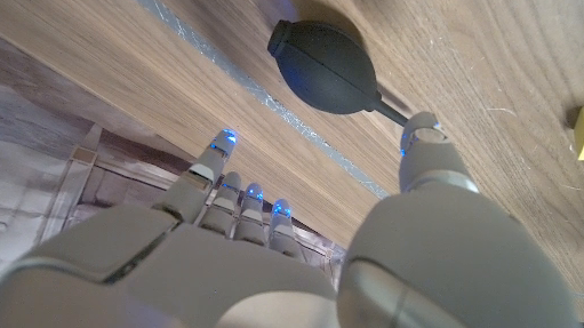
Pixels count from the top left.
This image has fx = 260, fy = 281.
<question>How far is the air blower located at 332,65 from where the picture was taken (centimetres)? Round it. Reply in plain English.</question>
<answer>The air blower located at 332,65 has a depth from the camera of 17 centimeters.</answer>
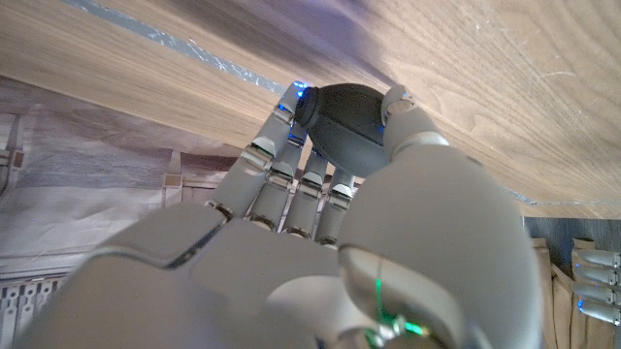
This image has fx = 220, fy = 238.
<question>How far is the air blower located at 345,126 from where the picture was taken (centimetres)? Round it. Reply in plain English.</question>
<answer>The air blower located at 345,126 has a depth from the camera of 13 centimeters.</answer>
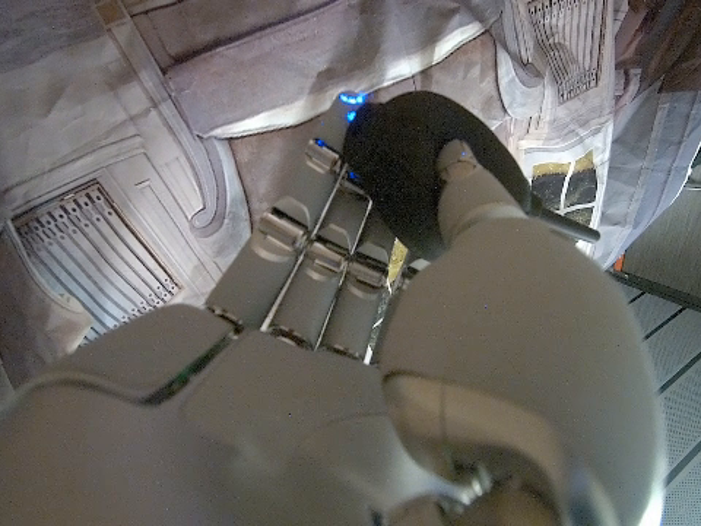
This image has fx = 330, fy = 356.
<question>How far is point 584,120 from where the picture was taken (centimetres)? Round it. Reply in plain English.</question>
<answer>Point 584,120 has a depth from the camera of 69 centimeters.</answer>
